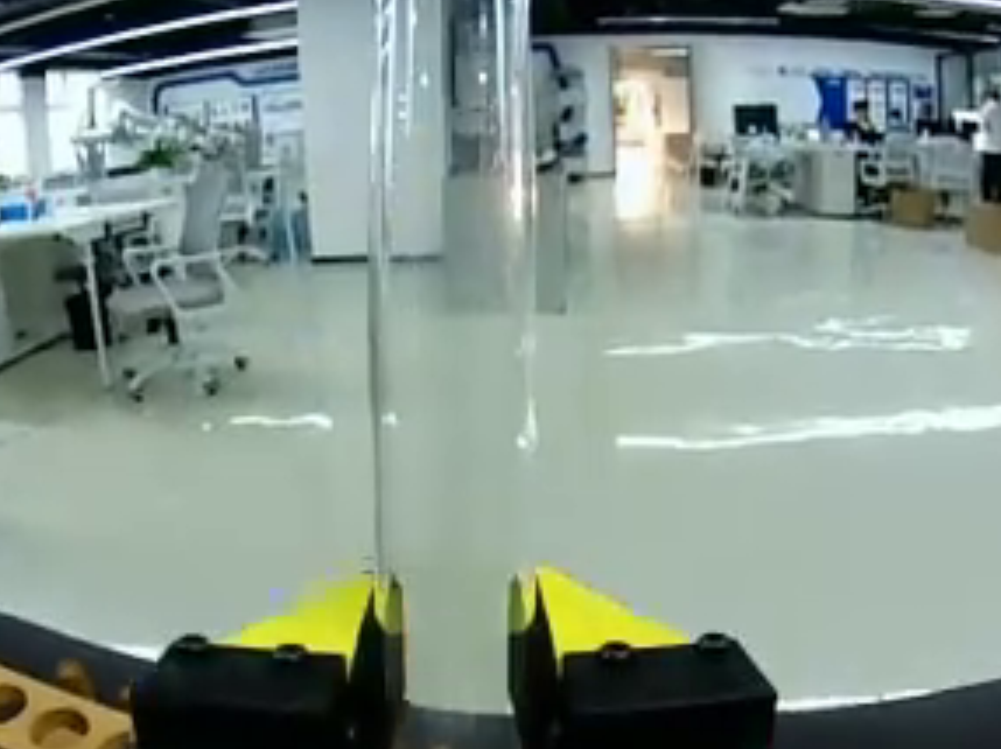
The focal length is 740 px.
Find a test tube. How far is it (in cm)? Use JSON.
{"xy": [456, 141], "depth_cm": 9.9}
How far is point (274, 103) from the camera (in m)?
5.152
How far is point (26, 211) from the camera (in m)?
3.410
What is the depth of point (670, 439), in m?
2.446
